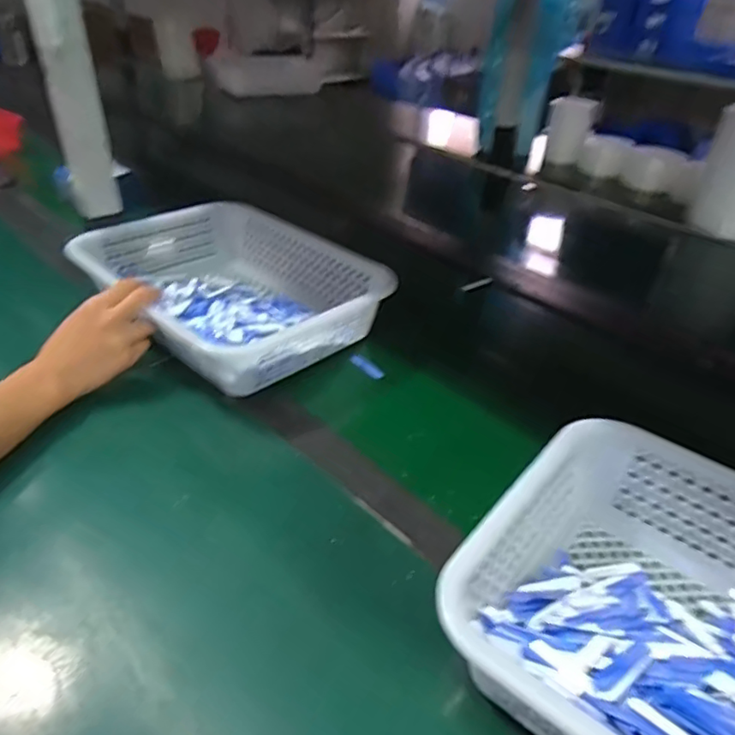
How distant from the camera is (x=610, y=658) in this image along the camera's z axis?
36.4 centimetres

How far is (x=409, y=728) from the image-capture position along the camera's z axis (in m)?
0.354

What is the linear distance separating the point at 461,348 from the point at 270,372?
898mm

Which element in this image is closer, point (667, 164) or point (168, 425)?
point (168, 425)

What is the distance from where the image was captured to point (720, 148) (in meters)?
1.017

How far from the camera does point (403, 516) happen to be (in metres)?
0.494

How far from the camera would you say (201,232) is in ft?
2.733

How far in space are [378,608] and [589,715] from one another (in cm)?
15.3

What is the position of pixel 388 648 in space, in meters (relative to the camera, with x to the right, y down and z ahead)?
(0.015, 0.194, 0.395)

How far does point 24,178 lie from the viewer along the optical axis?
1058mm

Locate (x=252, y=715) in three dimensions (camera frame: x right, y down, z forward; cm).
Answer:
(-7.3, 22.1, 36.2)

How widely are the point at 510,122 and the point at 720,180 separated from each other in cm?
43.9

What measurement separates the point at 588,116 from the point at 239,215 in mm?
910

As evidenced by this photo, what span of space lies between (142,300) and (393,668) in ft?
1.389

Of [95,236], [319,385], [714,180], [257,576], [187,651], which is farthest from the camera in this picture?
[714,180]

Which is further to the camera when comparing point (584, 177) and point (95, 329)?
point (584, 177)

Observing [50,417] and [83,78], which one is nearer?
[50,417]

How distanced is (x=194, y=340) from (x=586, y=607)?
1.415 ft

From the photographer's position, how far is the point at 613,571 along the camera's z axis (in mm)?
453

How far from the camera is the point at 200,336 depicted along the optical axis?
0.602 meters

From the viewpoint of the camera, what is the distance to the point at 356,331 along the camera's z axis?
68.4 cm

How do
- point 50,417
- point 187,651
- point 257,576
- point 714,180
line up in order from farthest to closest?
point 714,180
point 50,417
point 257,576
point 187,651

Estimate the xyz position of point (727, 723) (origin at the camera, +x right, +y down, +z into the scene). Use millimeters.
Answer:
(205, 202, 324)
